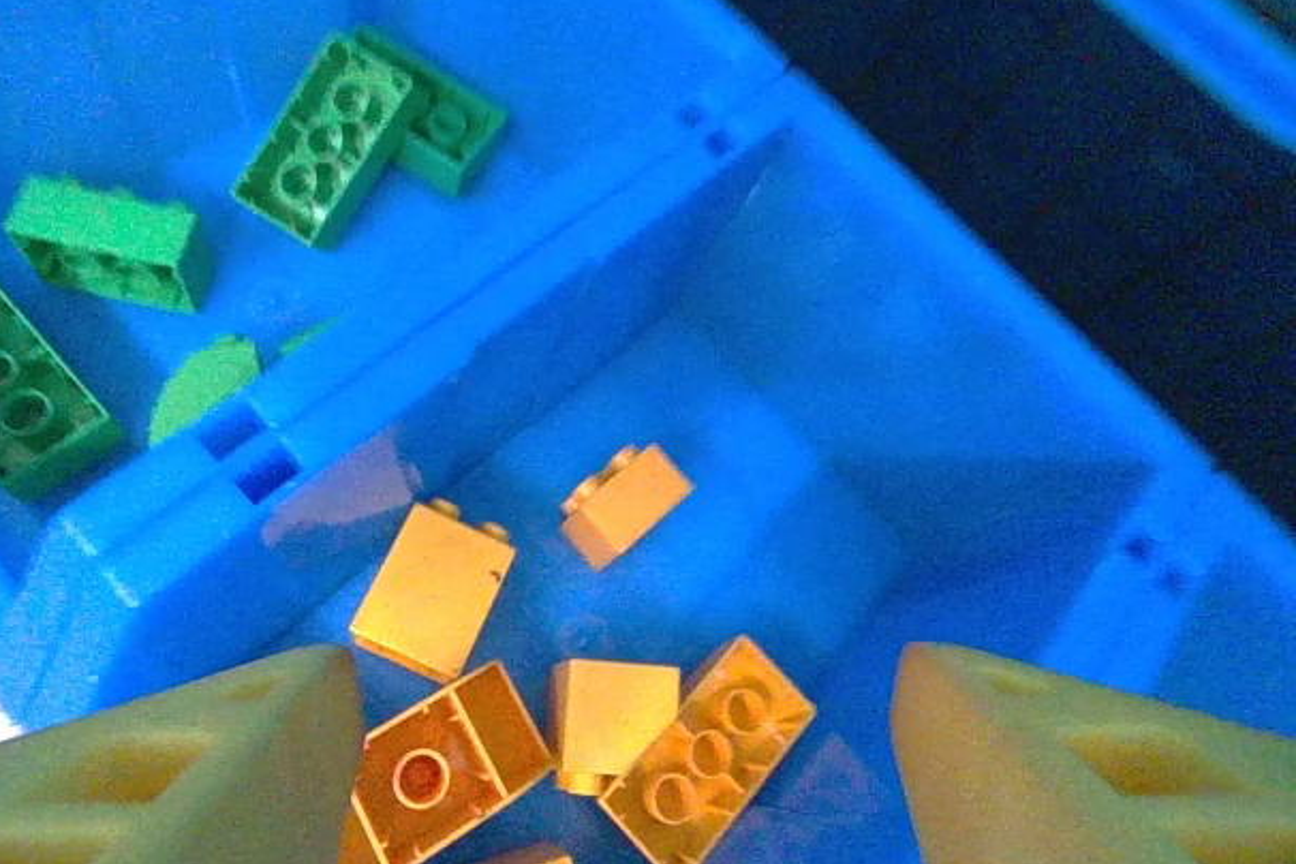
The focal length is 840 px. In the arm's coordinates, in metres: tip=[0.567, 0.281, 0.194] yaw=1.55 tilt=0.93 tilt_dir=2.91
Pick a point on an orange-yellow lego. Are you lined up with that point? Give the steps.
Orange-yellow lego: pixel (627, 497)
Where the gripper would land, going straight down: (482, 735)
Gap right in the picture ≈ 0.041 m
Gap up in the picture ≈ 0.067 m
Picture right, in the arm's axes = (cos(yaw), sin(yaw)) = (cos(1.55), sin(1.55)) = (0.021, 1.000)
Picture up, in the arm's axes = (-sin(yaw), cos(yaw)) = (-1.000, 0.021)
Move = gap right · picture right + gap up · picture up = 0.041 · (0.021, 1.000) + 0.067 · (-1.000, 0.021) = (-0.066, 0.042) m
Target = tip + move = (0.567, 0.281) + (-0.066, 0.042) = (0.501, 0.323) m
Distance to move = √((-0.066)² + 0.042²) = 0.078 m
Lined up (within 0.02 m)? 0.078 ≥ 0.02, so no
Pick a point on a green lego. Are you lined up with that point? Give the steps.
Green lego: pixel (95, 240)
Where the gripper would land, going straight down: (482, 735)
Gap right in the picture ≈ -0.120 m
Gap up in the picture ≈ 0.132 m
Picture right, in the arm's axes = (cos(yaw), sin(yaw)) = (cos(1.55), sin(1.55)) = (0.021, 1.000)
Picture up, in the arm's axes = (-sin(yaw), cos(yaw)) = (-1.000, 0.021)
Move = gap right · picture right + gap up · picture up = -0.120 · (0.021, 1.000) + 0.132 · (-1.000, 0.021) = (-0.135, -0.117) m
Target = tip + move = (0.567, 0.281) + (-0.135, -0.117) = (0.432, 0.164) m
Distance to move = √((-0.135)² + (-0.117)²) = 0.179 m
Lined up (within 0.02 m)? 0.179 ≥ 0.02, so no
